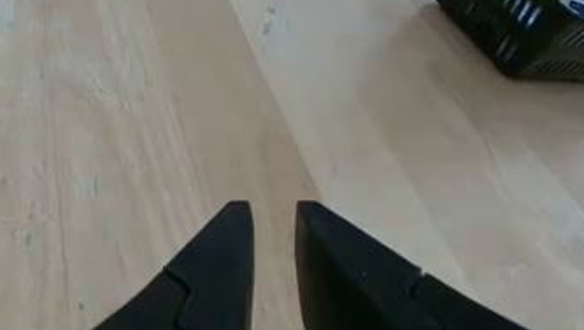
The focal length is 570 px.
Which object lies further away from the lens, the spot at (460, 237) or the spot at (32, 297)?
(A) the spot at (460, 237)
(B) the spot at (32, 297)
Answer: A
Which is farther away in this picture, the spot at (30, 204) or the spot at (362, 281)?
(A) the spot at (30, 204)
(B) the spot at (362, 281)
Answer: A
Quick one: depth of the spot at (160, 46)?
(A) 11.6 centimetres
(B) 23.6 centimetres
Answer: B
